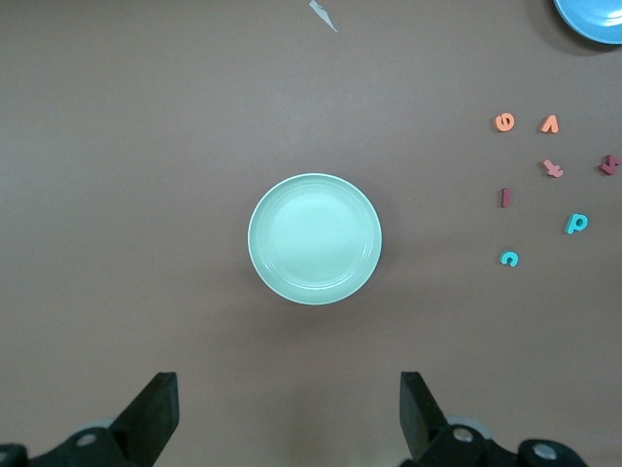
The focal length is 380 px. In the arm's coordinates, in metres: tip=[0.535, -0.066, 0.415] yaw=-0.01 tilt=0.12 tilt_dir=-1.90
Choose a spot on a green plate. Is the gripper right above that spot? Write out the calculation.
Green plate: pixel (314, 229)
Going straight down, the gripper lands at: (317, 224)
Gap right in the image ≈ -0.004 m
Gap up in the image ≈ -0.008 m
Image right, in the arm's axes = (cos(yaw), sin(yaw)) = (cos(-0.01), sin(-0.01)) = (1.000, -0.010)
Image up, in the arm's axes = (-sin(yaw), cos(yaw)) = (0.010, 1.000)
Move = gap right · image right + gap up · image up = -0.004 · (1.000, -0.010) + (-0.008) · (0.010, 1.000) = (-0.004, -0.008) m
Target = tip + move = (0.535, -0.066) + (-0.004, -0.008) = (0.531, -0.074) m
Length of the move = √((-0.004)² + (-0.008)²) = 0.009 m
Lined up (within 0.02 m)? 0.009 < 0.02, so yes
